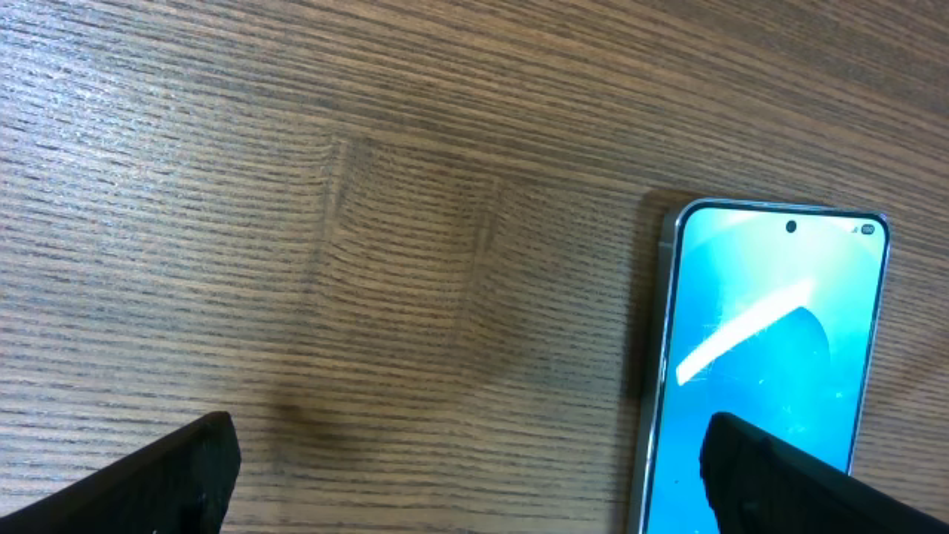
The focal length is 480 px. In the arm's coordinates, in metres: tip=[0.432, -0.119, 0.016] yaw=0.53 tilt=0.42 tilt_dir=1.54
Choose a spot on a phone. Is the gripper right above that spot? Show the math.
Phone: pixel (773, 267)
Where the gripper would land: (446, 391)
Offset right in the picture ≈ 0.089 m
Offset up in the picture ≈ 0.031 m
Picture right, in the arm's axes = (cos(yaw), sin(yaw)) = (cos(0.53), sin(0.53)) = (0.863, 0.506)
Picture up, in the arm's axes = (-sin(yaw), cos(yaw)) = (-0.506, 0.863)
Move = offset right * picture right + offset up * picture up = 0.089 * (0.863, 0.506) + 0.031 * (-0.506, 0.863) = (0.061, 0.072) m
Target = tip + move = (0.432, -0.119) + (0.061, 0.072) = (0.493, -0.047) m
Distance to move = sqrt(0.061^2 + 0.072^2) = 0.094 m
Lined up (within 0.02 m)? 0.094 >= 0.02, so no
